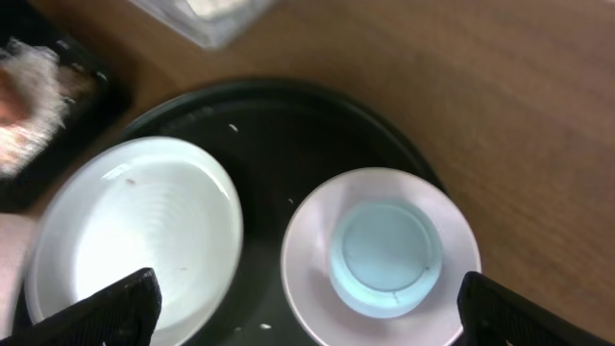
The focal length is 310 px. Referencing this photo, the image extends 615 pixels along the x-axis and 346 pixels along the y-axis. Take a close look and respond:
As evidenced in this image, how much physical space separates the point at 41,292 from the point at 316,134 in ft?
0.882

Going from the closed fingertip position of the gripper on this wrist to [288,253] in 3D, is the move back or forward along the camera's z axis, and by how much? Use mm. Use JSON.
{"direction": "forward", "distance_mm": 116}

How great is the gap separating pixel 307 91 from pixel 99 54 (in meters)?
0.283

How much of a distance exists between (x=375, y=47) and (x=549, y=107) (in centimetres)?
16.6

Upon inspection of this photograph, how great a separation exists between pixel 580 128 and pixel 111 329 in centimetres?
34.1

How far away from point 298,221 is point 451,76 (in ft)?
0.678

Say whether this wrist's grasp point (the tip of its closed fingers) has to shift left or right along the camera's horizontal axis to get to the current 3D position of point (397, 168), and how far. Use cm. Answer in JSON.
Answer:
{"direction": "right", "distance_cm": 7.8}

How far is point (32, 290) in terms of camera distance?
0.837ft

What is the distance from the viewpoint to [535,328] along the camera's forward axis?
2.52 inches

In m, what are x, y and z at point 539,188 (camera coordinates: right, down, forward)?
(0.187, 0.014, 0.246)

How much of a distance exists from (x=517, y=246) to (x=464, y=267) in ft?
0.249

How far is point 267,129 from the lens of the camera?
302mm

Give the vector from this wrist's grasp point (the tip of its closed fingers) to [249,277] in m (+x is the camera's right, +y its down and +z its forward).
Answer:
(-0.045, 0.051, 0.159)

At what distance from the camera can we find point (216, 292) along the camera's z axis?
0.251m

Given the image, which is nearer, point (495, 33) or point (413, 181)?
point (413, 181)

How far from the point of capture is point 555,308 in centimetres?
21.5

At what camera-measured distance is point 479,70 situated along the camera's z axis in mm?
293

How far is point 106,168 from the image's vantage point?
30.0cm

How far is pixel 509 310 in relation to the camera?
72 mm

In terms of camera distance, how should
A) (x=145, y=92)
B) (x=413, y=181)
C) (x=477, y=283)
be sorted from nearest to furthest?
(x=477, y=283) < (x=413, y=181) < (x=145, y=92)

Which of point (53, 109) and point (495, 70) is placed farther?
point (53, 109)

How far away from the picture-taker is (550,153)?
25.5 cm

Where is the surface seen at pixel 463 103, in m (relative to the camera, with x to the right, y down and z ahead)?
(0.145, -0.063, 0.283)

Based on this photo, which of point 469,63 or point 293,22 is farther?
point 293,22

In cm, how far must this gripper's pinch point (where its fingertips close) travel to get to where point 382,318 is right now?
13.9

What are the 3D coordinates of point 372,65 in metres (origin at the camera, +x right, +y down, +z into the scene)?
(0.068, -0.107, 0.315)

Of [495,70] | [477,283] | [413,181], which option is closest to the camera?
[477,283]
